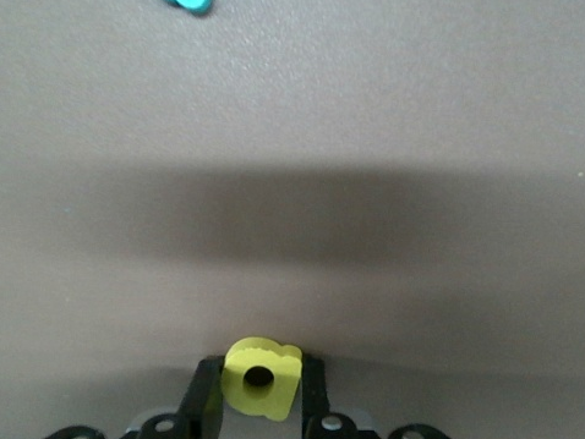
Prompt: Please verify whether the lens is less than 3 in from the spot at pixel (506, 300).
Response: no

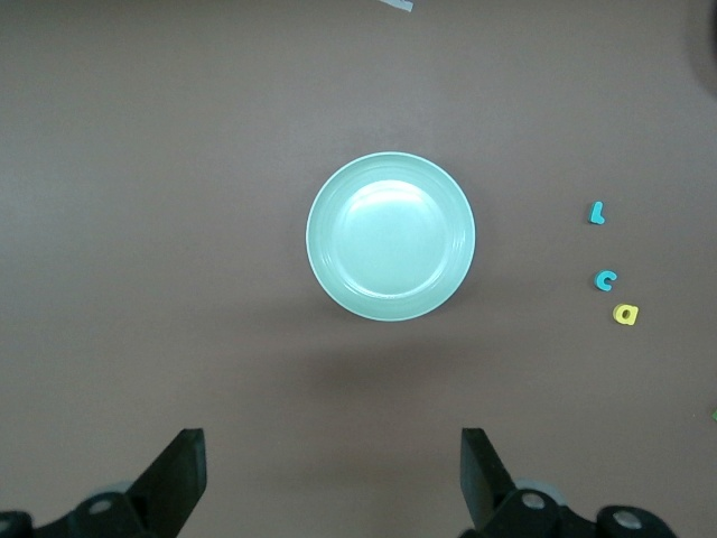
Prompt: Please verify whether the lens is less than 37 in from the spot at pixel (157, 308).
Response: yes

